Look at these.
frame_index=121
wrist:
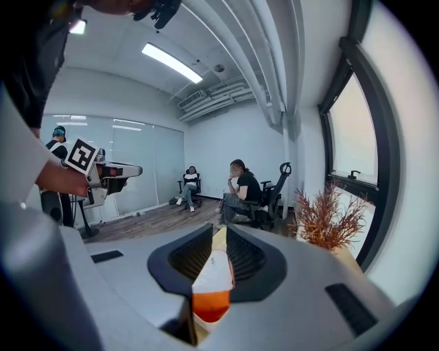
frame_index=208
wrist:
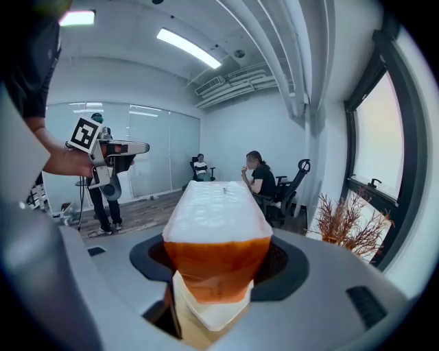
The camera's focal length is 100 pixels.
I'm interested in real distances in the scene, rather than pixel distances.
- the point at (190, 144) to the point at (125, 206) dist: 2.46 meters
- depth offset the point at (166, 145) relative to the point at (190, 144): -0.55 meters
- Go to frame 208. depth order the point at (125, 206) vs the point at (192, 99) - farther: The point at (192, 99)
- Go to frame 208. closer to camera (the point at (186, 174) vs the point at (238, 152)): The point at (238, 152)
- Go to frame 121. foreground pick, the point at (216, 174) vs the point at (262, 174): The point at (262, 174)
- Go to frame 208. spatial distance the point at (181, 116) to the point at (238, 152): 2.02 meters
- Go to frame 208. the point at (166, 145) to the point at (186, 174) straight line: 1.07 meters
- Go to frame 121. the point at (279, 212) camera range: 1.98 meters
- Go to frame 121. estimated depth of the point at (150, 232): 1.45 meters
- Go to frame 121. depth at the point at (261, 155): 2.29 meters
